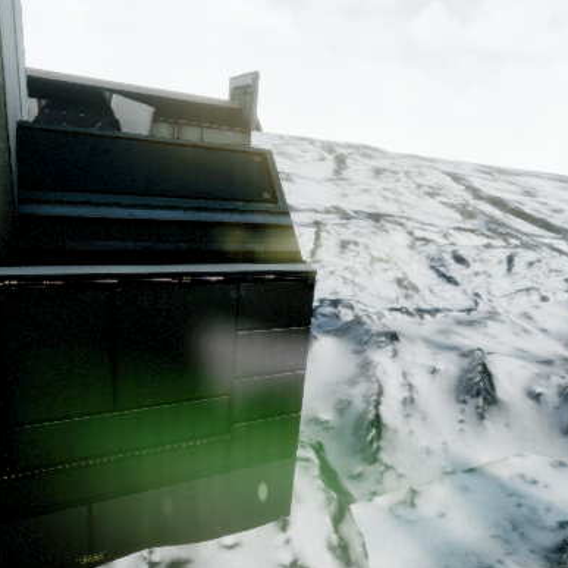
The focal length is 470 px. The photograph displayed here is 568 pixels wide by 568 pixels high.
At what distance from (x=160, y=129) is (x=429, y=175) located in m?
19.1

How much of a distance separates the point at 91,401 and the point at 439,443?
4.81 m

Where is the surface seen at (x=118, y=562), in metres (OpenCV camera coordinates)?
(-1.38, 2.35, 3.99)

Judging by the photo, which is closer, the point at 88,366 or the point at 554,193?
the point at 88,366

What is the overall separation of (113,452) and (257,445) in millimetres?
1220

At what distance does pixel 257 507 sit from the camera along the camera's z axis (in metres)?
4.47

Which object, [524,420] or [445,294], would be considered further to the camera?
[445,294]

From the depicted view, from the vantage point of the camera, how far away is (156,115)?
49.9 ft

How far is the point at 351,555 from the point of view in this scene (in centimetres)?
459

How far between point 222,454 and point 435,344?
593 centimetres

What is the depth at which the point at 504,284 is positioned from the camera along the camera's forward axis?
44.6ft

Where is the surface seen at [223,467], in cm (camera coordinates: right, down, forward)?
(-52, 164, 418)

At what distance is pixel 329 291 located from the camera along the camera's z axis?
11.2 metres

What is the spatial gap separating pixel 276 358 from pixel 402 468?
3.03 metres

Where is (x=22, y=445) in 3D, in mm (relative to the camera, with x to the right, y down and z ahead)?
(-1822, 1144, 3434)

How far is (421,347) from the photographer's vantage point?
28.0ft

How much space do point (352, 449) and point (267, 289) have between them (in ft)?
10.8

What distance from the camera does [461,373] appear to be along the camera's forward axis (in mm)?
7547

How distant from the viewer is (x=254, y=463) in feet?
14.1

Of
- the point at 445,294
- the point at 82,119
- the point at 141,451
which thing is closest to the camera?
the point at 141,451

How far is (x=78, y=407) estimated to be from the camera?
3.52 meters

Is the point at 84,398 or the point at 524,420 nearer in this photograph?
the point at 84,398

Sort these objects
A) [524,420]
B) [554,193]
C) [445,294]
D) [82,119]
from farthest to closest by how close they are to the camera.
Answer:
[554,193], [82,119], [445,294], [524,420]
